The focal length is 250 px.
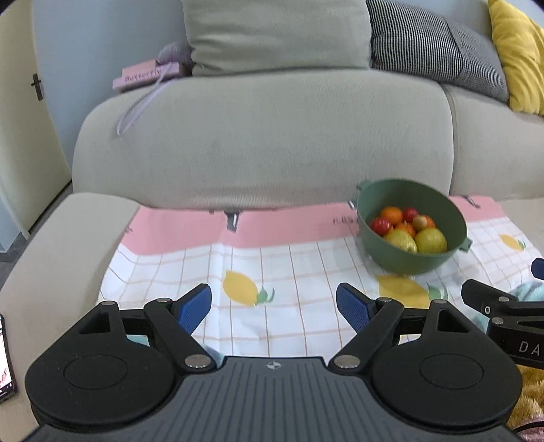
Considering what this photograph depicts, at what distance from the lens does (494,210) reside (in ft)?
1.50

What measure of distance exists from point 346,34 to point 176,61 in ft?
1.30

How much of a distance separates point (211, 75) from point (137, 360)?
0.57 m

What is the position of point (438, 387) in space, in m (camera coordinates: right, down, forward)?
(0.039, 0.039, 0.043)

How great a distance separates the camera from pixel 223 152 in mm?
489

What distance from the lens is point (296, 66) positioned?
0.47 m

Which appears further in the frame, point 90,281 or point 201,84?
point 201,84

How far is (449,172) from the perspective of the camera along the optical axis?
0.52 m

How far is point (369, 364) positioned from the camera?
60 millimetres

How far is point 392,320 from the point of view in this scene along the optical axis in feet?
0.26

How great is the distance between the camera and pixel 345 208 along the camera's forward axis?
1.655ft

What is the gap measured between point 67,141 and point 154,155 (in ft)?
1.90

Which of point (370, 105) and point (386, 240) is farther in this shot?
point (370, 105)

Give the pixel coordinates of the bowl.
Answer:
[413,224]

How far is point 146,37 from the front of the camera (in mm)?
489

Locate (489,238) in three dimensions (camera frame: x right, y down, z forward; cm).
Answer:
(44.7, 2.8, 39.3)

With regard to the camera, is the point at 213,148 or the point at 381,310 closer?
the point at 381,310

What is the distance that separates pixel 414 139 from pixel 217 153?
1.411ft
